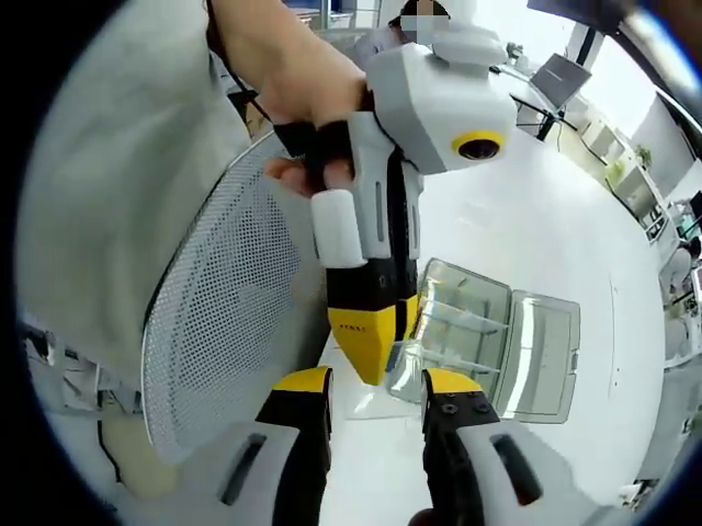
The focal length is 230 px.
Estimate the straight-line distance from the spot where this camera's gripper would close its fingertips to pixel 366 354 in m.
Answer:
0.03

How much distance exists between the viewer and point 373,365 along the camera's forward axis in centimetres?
11.1

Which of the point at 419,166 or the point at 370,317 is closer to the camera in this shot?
the point at 370,317

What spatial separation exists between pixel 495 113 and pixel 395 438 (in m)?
0.30

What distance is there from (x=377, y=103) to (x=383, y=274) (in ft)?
0.25

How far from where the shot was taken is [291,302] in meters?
0.26

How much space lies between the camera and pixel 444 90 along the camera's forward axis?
2.69 inches

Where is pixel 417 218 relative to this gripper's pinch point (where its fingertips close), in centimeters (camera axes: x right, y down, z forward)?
(2.0, -8.6, 1.6)

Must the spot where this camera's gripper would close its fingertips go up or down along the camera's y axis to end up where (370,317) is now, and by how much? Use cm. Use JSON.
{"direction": "up", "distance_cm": 3.3}

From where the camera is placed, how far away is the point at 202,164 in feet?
0.47

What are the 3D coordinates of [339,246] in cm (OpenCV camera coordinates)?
(-1.2, -0.8, 9.2)

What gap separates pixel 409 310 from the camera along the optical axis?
0.13 meters

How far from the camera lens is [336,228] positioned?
90 millimetres

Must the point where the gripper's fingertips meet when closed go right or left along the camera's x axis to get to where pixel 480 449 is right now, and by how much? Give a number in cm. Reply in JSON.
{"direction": "right", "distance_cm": 1.9}

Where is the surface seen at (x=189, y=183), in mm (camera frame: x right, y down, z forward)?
(-143, -66, 134)

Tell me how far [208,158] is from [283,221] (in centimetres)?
10.5

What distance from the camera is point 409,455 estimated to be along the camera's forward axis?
205 mm

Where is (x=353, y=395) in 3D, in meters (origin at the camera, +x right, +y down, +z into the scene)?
(-0.017, 0.149, 0.236)

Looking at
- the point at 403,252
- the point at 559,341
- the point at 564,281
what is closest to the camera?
the point at 403,252

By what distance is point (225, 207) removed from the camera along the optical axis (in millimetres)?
171

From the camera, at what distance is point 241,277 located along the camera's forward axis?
0.646ft

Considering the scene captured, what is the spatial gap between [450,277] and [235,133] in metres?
0.30

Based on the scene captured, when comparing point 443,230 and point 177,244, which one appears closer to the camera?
point 177,244

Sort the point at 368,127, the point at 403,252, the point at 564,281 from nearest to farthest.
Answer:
the point at 368,127
the point at 403,252
the point at 564,281

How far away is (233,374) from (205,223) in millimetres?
144

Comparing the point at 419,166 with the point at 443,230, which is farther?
the point at 443,230

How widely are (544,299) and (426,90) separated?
0.970ft
